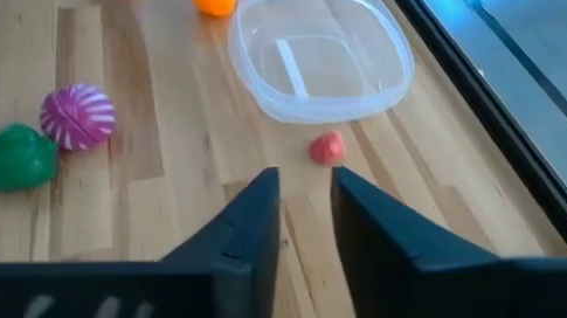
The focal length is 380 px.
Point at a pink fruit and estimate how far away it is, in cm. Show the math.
Position in the image: (77, 112)
Endpoints: (77, 84), (77, 149)
Apparent size = 149 − 84 = 65 px
Actual size ≈ 5.2 cm
Depth = focal length × actual size ÷ apparent size = 380 × 5.2 ÷ 65 = 30.4 cm
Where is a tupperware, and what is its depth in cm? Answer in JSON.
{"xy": [322, 60], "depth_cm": 42.0}
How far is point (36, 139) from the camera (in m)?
0.283
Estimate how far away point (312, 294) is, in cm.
28.2
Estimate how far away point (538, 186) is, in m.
0.343
